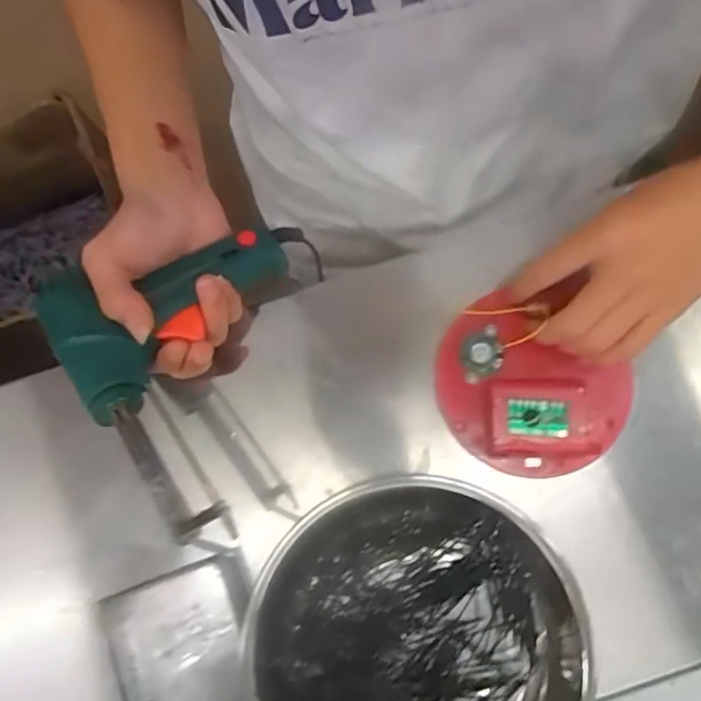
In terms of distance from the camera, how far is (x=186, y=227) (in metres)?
0.376

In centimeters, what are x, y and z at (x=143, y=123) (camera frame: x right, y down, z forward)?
(-13.1, -14.4, 38.7)

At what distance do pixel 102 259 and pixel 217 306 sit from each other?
6.8cm

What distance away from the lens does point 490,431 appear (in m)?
0.367

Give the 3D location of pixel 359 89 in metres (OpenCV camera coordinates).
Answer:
(0.006, -0.151, 0.348)

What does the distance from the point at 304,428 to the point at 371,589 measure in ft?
1.356

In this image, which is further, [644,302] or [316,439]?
[316,439]

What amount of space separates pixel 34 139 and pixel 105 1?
658 millimetres

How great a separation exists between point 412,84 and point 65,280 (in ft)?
2.881

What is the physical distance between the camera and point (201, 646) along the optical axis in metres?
0.360

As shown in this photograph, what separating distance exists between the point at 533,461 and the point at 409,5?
26.4cm

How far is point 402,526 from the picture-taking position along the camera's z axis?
37.3 centimetres

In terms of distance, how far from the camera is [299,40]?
0.982 ft

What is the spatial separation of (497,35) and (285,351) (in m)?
0.511

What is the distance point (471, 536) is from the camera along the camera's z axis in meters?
0.364

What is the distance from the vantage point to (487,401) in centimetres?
37.5

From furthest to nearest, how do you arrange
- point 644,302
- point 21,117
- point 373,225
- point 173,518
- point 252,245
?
point 21,117
point 373,225
point 252,245
point 644,302
point 173,518

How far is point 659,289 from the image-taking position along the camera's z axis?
327mm

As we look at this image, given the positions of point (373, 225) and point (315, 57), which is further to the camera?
point (373, 225)

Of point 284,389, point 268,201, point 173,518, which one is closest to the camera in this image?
point 173,518

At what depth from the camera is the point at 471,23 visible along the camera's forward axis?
0.993 feet

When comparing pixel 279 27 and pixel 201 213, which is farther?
pixel 201 213

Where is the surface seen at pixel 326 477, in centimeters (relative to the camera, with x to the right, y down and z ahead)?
(-3.0, 16.5, 77.0)
